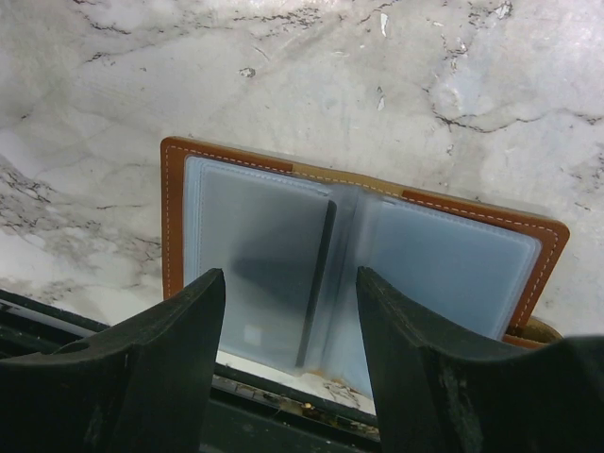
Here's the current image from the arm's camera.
Between pixel x=350, y=370 and pixel x=449, y=311, the greater distance from the camera belongs to pixel x=350, y=370.
Between pixel x=211, y=217 and pixel x=575, y=177, the greater distance from the camera belongs to pixel x=211, y=217.
Between pixel x=429, y=239 and pixel x=41, y=294, the greater distance from the camera belongs to pixel x=41, y=294.
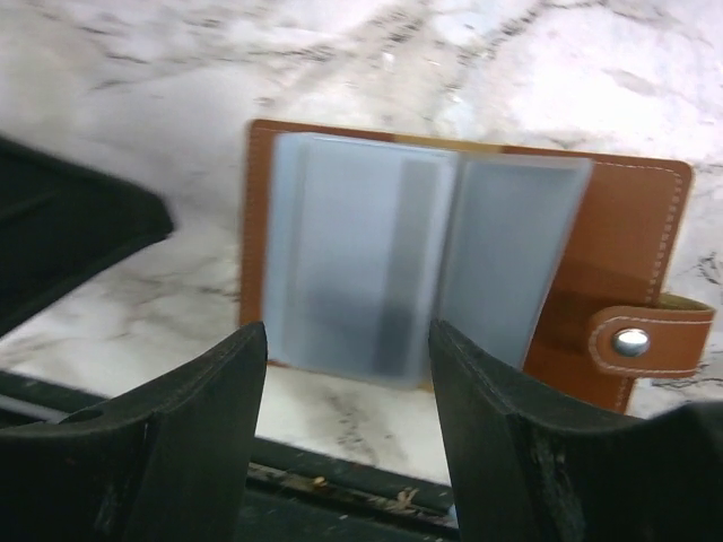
Between pixel x=132, y=518 and pixel x=529, y=379, the greater distance from the camera belongs to pixel x=529, y=379.
Between pixel x=191, y=149 and pixel x=338, y=497, the greater distance from the camera belongs to pixel x=338, y=497.
Between pixel x=627, y=278 and pixel x=144, y=305, the greater distance from the camera belongs to pixel x=144, y=305.
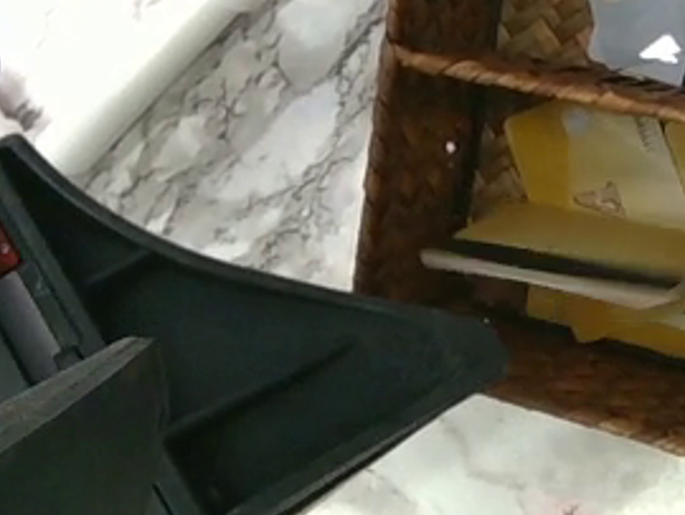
Between pixel x=130, y=34 and pixel x=632, y=353, the greater distance from the camera belongs to pixel x=130, y=34.
Between pixel x=59, y=234 and pixel x=100, y=465, the greater distance from the camera belongs to pixel x=59, y=234.
Between pixel x=115, y=26 and pixel x=384, y=381, the greater distance from the camera belongs to pixel x=115, y=26.
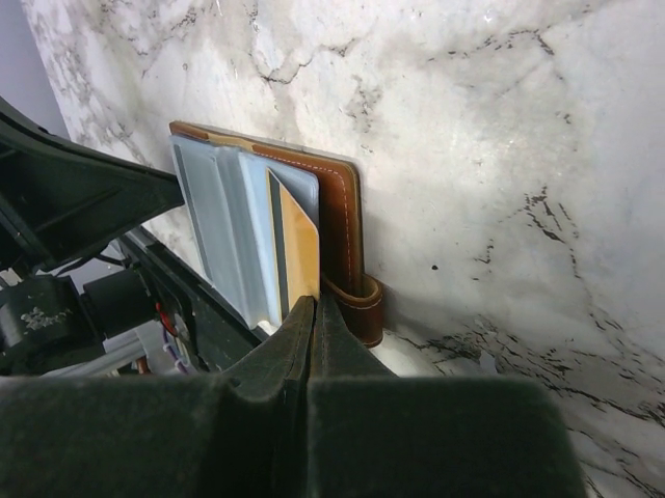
Between pixel x=579, y=274 and pixel x=259, y=127, the greater distance from the camera belongs to pixel x=259, y=127.
Between pixel x=25, y=245 and pixel x=507, y=100, the greater distance from the camera belongs to pixel x=25, y=245.
Between pixel x=139, y=217 and pixel x=527, y=223, the greater distance from the camera belongs to pixel x=139, y=217.
